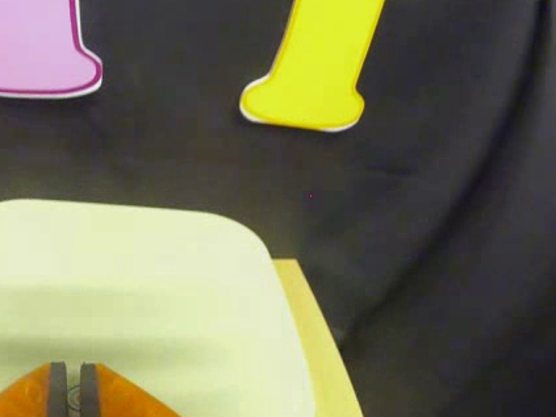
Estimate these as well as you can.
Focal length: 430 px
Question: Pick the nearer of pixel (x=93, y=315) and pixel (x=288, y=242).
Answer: Pixel (x=93, y=315)

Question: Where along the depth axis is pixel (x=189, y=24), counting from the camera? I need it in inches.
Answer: 14.1 in

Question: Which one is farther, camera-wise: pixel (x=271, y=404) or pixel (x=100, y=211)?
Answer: Pixel (x=100, y=211)

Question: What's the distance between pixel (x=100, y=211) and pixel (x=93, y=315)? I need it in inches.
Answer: 4.3 in

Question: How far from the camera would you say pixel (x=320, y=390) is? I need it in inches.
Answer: 20.2 in

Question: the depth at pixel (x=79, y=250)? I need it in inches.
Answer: 9.1 in

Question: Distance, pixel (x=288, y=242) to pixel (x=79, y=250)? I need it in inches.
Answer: 17.3 in

